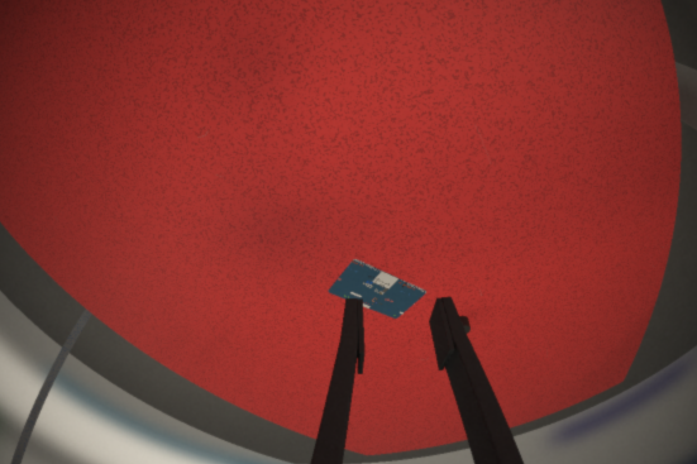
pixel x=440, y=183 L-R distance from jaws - 5 cm right
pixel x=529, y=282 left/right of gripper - right
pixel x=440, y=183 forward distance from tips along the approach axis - 11 cm
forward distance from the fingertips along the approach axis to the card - 11 cm
